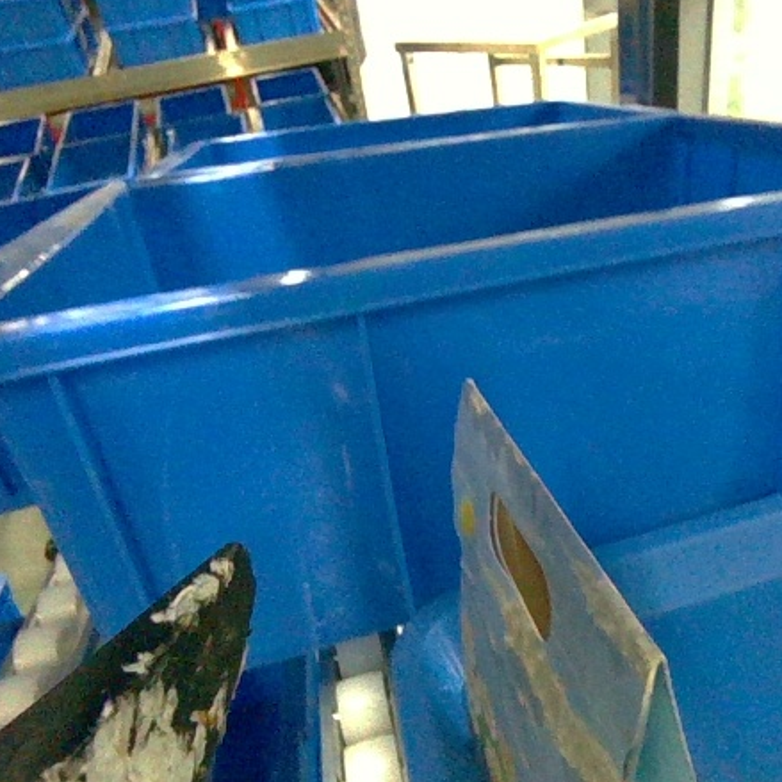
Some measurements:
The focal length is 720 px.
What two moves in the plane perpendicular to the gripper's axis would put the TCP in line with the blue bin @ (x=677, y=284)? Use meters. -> 0.064 meters right; 0.033 meters down
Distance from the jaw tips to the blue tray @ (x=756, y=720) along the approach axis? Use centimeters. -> 10.3 centimeters
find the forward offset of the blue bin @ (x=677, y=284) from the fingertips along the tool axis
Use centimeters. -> 19.1 centimeters
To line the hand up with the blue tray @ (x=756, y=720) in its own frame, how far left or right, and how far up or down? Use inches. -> 3.7 inches right; 7.1 inches down
